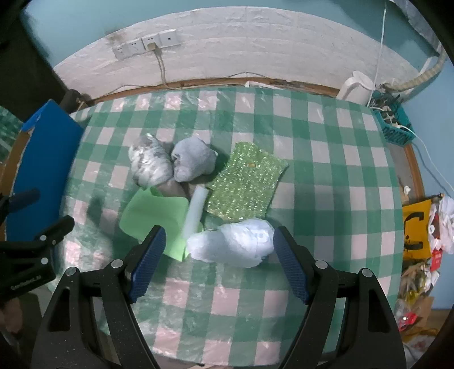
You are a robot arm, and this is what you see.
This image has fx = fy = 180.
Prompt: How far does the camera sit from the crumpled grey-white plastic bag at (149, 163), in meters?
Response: 0.198 meters, roughly.

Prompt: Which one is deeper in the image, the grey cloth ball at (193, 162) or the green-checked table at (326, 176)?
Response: That would be the green-checked table.

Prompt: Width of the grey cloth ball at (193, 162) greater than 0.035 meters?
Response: yes

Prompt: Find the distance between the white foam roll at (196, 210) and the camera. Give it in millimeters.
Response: Looks like 205 millimeters.

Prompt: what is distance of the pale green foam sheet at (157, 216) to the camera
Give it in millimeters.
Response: The pale green foam sheet at (157, 216) sits about 191 millimeters away.

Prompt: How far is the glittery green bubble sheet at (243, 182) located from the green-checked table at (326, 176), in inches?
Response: I get 4.9 inches.

